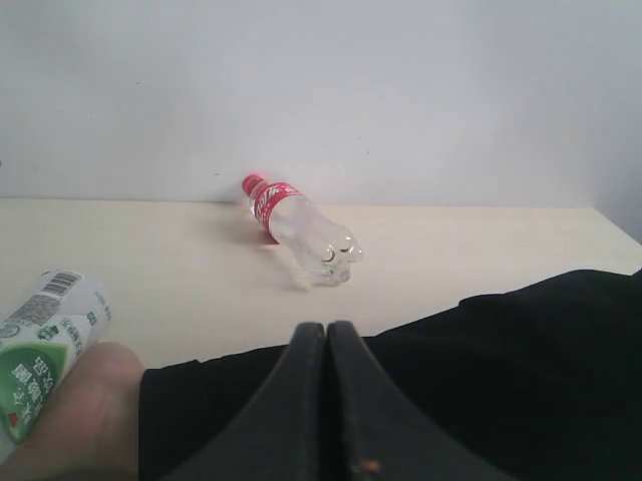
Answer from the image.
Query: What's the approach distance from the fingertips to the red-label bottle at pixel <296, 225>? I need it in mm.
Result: 424 mm
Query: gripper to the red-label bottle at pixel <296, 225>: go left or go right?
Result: left
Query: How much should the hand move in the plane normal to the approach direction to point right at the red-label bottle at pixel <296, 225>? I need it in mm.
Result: 23 mm to the left, then 127 mm down
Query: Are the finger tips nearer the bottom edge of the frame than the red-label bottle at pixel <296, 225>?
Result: yes
